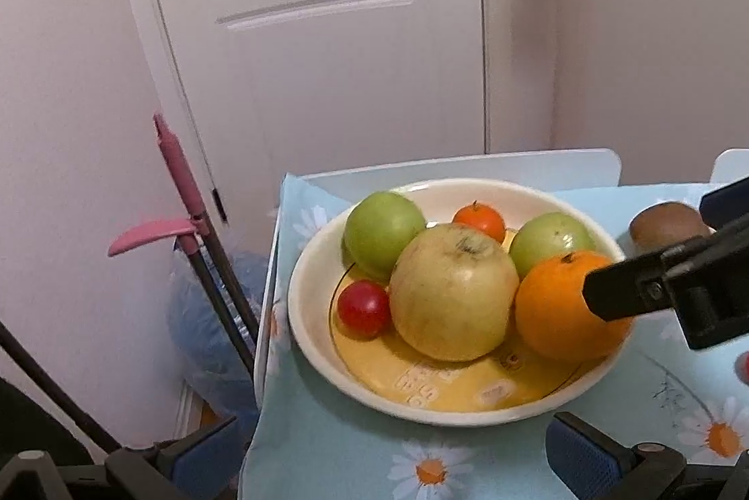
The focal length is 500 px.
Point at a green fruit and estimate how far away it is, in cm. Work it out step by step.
Position in the image: (380, 227)
Endpoints: (356, 264), (405, 197)
Apparent span = sqrt((405 - 356)^2 + (264 - 197)^2) = 83 px
Physical span: about 5.1 cm
Distance from the camera = focal length * physical span / apparent span = 500 * 5.1 / 83 = 30.7 cm
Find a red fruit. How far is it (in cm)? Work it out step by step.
Position in the image: (362, 303)
Endpoints: (363, 280), (363, 336)
Apparent span = 336 - 280 = 56 px
Physical span: about 3.2 cm
Distance from the camera = focal length * physical span / apparent span = 500 * 3.2 / 56 = 28.6 cm
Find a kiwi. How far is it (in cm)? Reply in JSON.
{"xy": [664, 224], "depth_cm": 31.2}
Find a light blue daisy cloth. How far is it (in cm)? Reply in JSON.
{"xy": [339, 479], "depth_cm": 23.9}
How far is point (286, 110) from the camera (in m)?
1.20
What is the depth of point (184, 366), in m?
0.98
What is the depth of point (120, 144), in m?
0.92
